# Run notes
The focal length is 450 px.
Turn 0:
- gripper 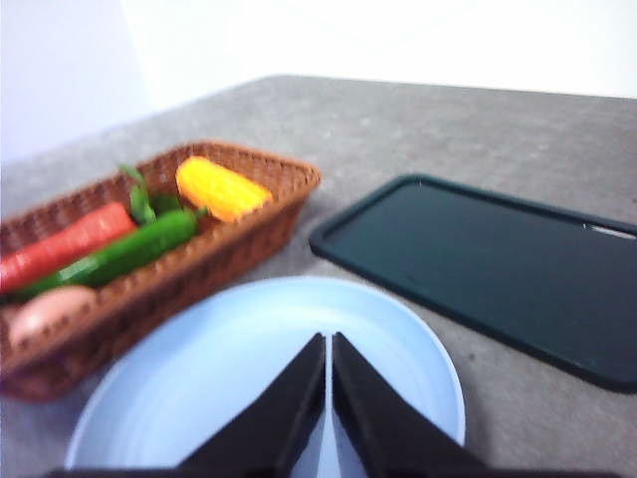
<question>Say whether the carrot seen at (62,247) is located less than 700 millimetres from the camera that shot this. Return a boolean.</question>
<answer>True</answer>
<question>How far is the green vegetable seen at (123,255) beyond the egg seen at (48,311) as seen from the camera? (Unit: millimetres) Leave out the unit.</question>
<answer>67</answer>
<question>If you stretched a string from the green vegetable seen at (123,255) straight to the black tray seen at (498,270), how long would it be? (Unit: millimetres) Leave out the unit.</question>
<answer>281</answer>
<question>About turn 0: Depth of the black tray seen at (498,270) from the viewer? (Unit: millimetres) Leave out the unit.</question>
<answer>327</answer>
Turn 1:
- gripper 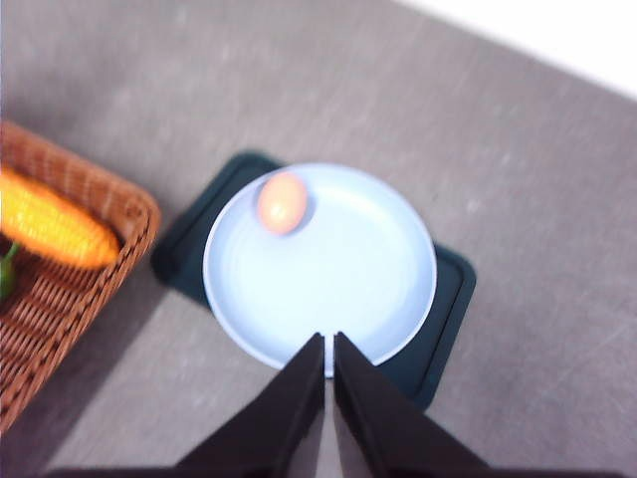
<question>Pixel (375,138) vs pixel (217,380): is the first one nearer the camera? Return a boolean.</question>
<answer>False</answer>
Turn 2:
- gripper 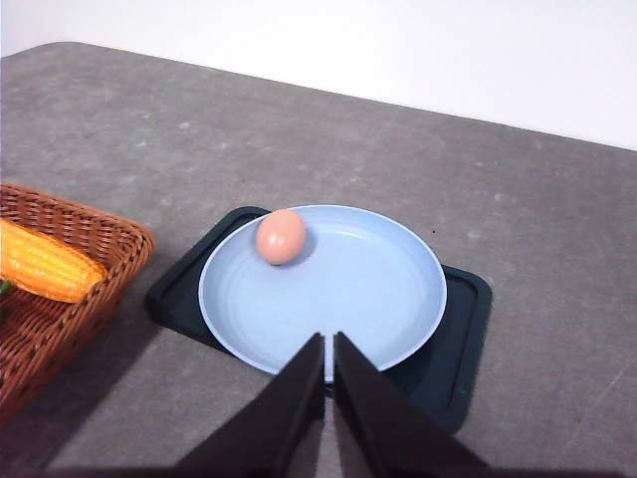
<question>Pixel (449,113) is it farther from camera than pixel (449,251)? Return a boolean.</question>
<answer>True</answer>
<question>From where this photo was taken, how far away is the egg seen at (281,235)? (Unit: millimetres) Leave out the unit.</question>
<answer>392</answer>
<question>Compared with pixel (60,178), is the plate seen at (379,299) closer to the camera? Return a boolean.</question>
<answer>True</answer>
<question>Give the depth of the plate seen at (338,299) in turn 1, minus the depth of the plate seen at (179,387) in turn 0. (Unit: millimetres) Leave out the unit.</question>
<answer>122</answer>
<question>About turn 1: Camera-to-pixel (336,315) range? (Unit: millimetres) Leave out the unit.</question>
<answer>389</answer>
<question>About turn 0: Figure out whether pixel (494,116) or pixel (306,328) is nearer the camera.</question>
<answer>pixel (306,328)</answer>
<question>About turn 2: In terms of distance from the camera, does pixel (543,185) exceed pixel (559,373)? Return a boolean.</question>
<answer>True</answer>
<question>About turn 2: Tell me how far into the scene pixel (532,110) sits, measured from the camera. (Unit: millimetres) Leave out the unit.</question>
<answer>655</answer>
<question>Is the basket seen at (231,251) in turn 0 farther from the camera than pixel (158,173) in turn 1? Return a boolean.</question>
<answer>False</answer>
